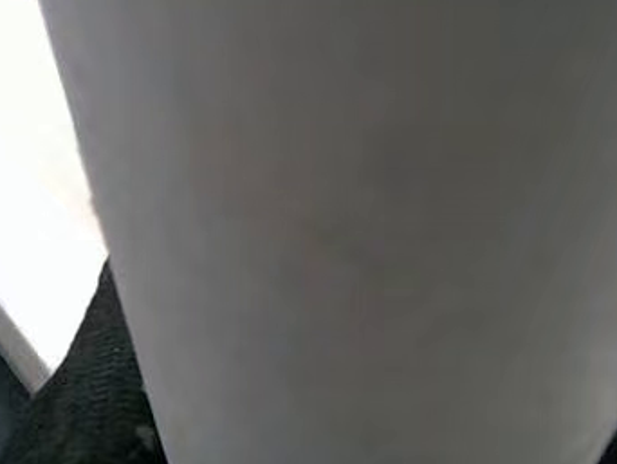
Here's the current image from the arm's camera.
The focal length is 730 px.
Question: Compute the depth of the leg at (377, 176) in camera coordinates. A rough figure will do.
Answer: Approx. 4 cm.

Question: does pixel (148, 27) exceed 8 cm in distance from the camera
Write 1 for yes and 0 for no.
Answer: 0

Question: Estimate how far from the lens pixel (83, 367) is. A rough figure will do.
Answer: Approx. 7 cm.

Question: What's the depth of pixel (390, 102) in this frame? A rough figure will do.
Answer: Approx. 4 cm.

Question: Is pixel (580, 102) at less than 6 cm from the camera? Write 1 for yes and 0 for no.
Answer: 1

